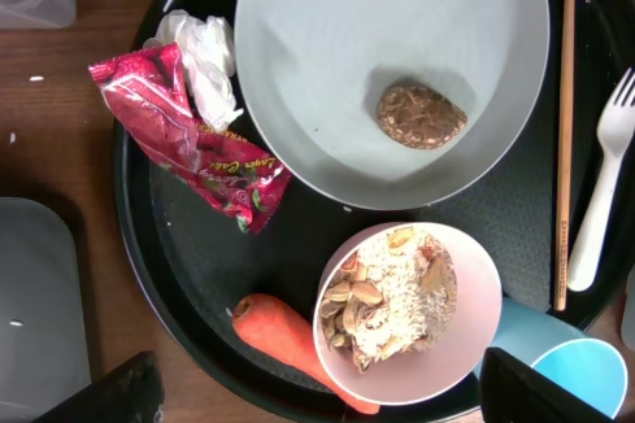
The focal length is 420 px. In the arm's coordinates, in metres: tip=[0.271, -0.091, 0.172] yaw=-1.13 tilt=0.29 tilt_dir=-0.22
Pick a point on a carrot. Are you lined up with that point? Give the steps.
Carrot: pixel (269, 326)
Where the gripper would land: (273, 217)
Gap right in the picture ≈ -0.005 m
Gap up in the picture ≈ -0.063 m
Picture right, in the arm's axes = (cos(yaw), sin(yaw)) = (cos(-1.13), sin(-1.13)) = (0.427, -0.904)
Picture up, in the arm's axes = (-sin(yaw), cos(yaw)) = (0.904, 0.427)
Move = gap right × picture right + gap up × picture up = -0.005 × (0.427, -0.904) + (-0.063) × (0.904, 0.427) = (-0.059, -0.022) m
New position = tip + move = (0.271, -0.091) + (-0.059, -0.022) = (0.212, -0.113) m
Distance to move = √((-0.059)² + (-0.022)²) = 0.063 m
Lined up (within 0.02 m)? 0.063 ≥ 0.02, so no
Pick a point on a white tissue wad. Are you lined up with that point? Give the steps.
White tissue wad: pixel (203, 39)
Where the gripper would land: (273, 217)
Gap right in the picture ≈ -0.035 m
Gap up in the picture ≈ 0.095 m
Picture right, in the arm's axes = (cos(yaw), sin(yaw)) = (cos(-1.13), sin(-1.13)) = (0.427, -0.904)
Picture up, in the arm's axes = (-sin(yaw), cos(yaw)) = (0.904, 0.427)
Move = gap right × picture right + gap up × picture up = -0.035 × (0.427, -0.904) + 0.095 × (0.904, 0.427) = (0.071, 0.072) m
New position = tip + move = (0.271, -0.091) + (0.071, 0.072) = (0.342, -0.019) m
Distance to move = √(0.071² + 0.072²) = 0.101 m
Lined up (within 0.02 m)? 0.101 ≥ 0.02, so no
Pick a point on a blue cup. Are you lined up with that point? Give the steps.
Blue cup: pixel (581, 363)
Where the gripper would land: (273, 217)
Gap right in the picture ≈ 0.195 m
Gap up in the picture ≈ -0.096 m
Picture right, in the arm's axes = (cos(yaw), sin(yaw)) = (cos(-1.13), sin(-1.13)) = (0.427, -0.904)
Picture up, in the arm's axes = (-sin(yaw), cos(yaw)) = (0.904, 0.427)
Move = gap right × picture right + gap up × picture up = 0.195 × (0.427, -0.904) + (-0.096) × (0.904, 0.427) = (-0.004, -0.217) m
New position = tip + move = (0.271, -0.091) + (-0.004, -0.217) = (0.267, -0.308) m
Distance to move = √((-0.004)² + (-0.217)²) = 0.217 m
Lined up (within 0.02 m)? 0.217 ≥ 0.02, so no
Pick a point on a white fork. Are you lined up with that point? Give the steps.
White fork: pixel (622, 112)
Where the gripper would land: (273, 217)
Gap right in the picture ≈ 0.241 m
Gap up in the picture ≈ 0.065 m
Picture right, in the arm's axes = (cos(yaw), sin(yaw)) = (cos(-1.13), sin(-1.13)) = (0.427, -0.904)
Picture up, in the arm's axes = (-sin(yaw), cos(yaw)) = (0.904, 0.427)
Move = gap right × picture right + gap up × picture up = 0.241 × (0.427, -0.904) + 0.065 × (0.904, 0.427) = (0.162, -0.190) m
New position = tip + move = (0.271, -0.091) + (0.162, -0.190) = (0.433, -0.281) m
Distance to move = √(0.162² + (-0.190)²) = 0.250 m
Lined up (within 0.02 m)? 0.250 ≥ 0.02, so no
